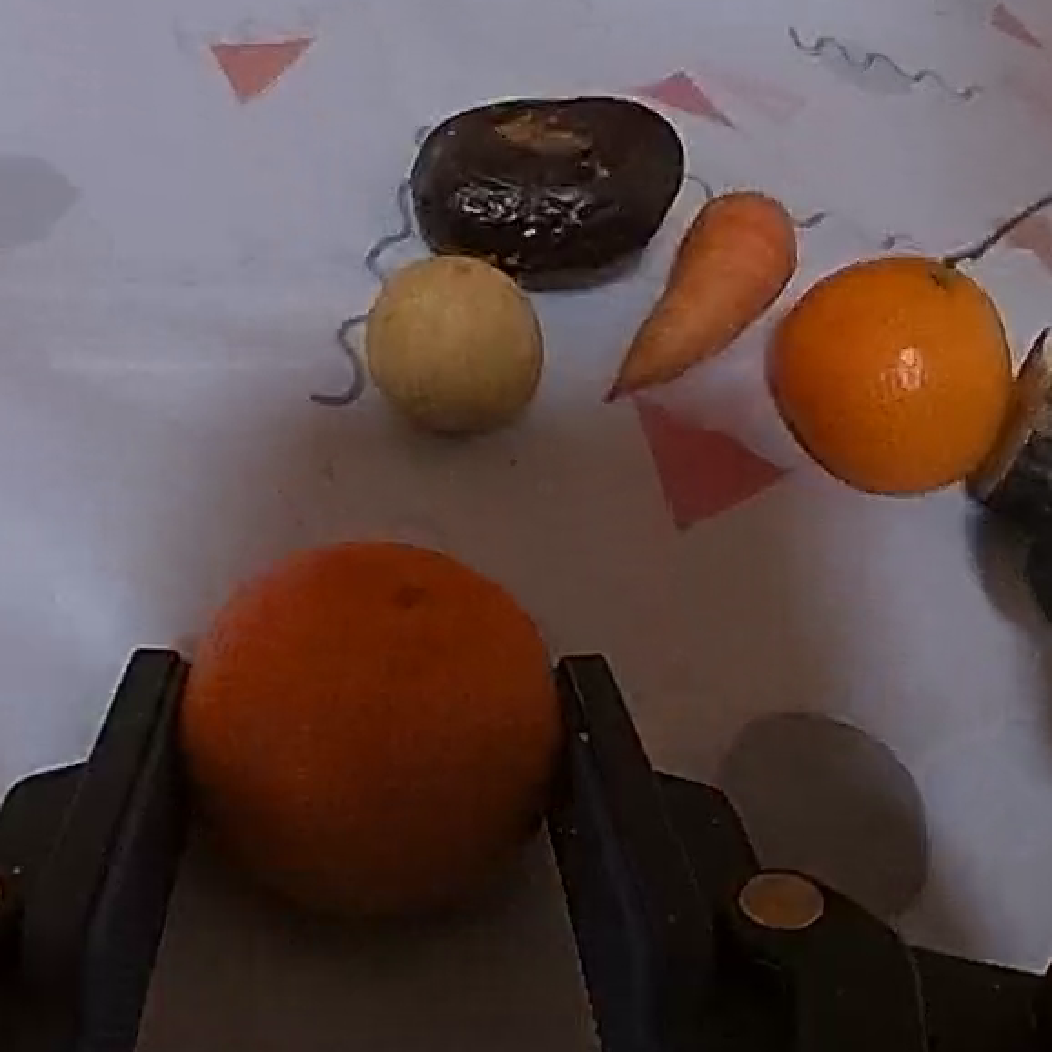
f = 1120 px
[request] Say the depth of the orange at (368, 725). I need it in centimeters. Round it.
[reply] 10 cm
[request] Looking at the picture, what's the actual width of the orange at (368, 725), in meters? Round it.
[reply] 0.04 m
